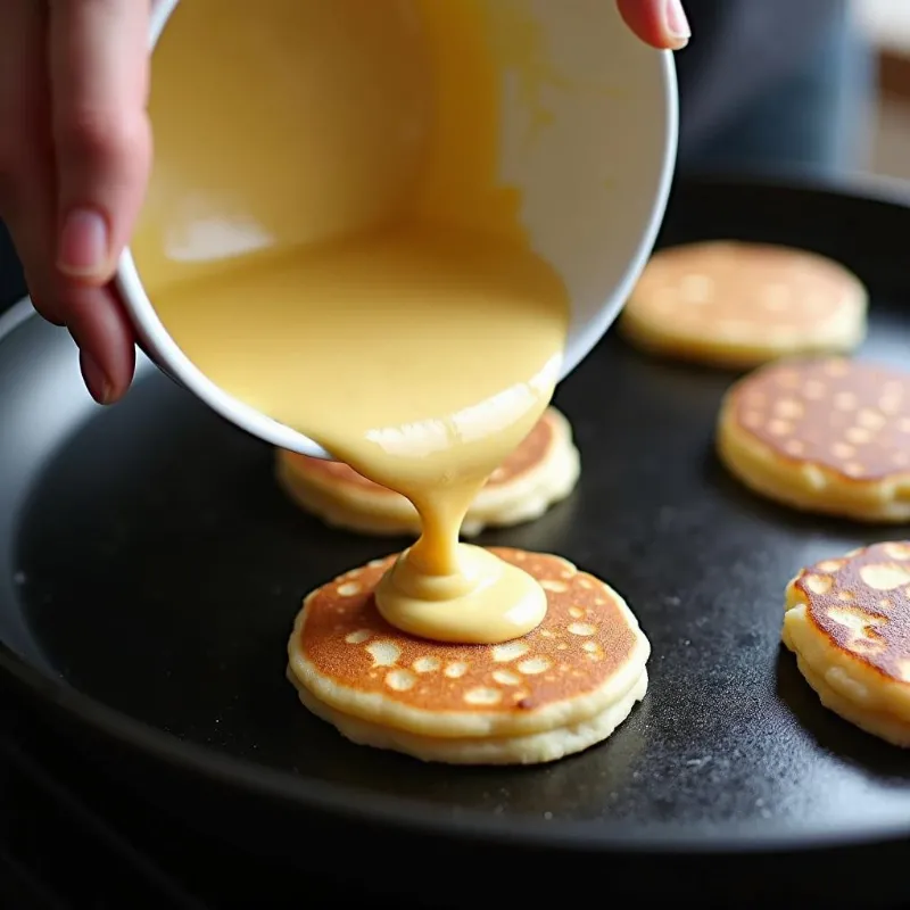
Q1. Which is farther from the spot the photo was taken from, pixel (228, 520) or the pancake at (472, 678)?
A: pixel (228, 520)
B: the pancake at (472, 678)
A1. A

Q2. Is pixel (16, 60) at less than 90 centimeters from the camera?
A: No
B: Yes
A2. B

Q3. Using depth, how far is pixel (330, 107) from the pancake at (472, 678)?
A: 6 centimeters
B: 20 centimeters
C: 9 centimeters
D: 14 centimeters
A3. D

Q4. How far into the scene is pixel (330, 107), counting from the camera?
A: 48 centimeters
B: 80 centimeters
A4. A

